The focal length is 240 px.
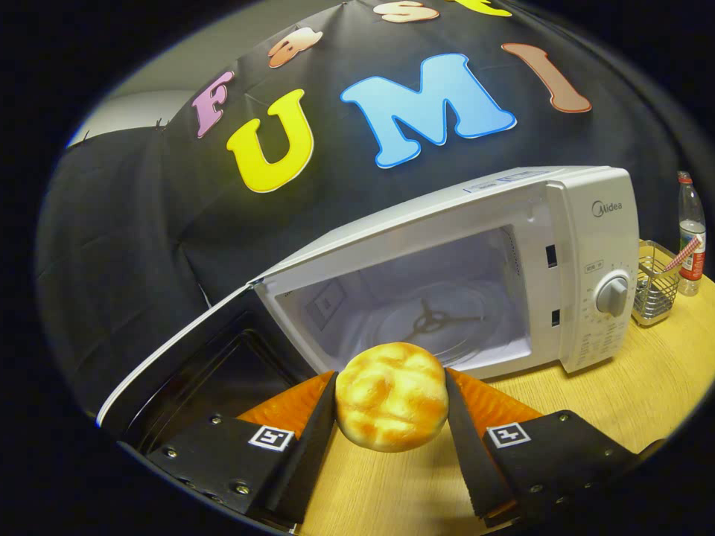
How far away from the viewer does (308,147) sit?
0.559 m

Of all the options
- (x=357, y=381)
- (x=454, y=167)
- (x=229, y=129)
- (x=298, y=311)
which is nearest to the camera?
(x=357, y=381)

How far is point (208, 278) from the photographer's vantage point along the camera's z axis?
0.812 meters

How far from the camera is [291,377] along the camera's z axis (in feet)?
0.859

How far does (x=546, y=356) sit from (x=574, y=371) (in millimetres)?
54

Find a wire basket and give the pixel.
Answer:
(655, 294)

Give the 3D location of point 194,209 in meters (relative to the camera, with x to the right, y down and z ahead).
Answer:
(-0.619, -0.253, 0.741)

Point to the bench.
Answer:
(652,387)

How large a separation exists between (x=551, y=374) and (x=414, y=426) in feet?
0.741

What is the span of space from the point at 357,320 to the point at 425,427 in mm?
353

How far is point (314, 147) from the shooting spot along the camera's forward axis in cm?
55.5

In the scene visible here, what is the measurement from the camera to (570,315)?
0.481 feet

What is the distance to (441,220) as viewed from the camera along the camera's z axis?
165 millimetres

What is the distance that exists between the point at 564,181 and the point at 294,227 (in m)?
0.632

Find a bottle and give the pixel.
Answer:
(690, 234)

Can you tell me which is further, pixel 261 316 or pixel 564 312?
pixel 261 316

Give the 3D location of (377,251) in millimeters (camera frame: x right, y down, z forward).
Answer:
(16, -14, 191)

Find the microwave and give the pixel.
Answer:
[474, 260]

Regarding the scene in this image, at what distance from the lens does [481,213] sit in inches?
6.04

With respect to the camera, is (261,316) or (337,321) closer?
(261,316)

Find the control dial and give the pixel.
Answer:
[612,295]

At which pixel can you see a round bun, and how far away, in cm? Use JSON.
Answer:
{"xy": [392, 397], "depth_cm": 10.2}

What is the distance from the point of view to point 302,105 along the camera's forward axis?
0.513 m
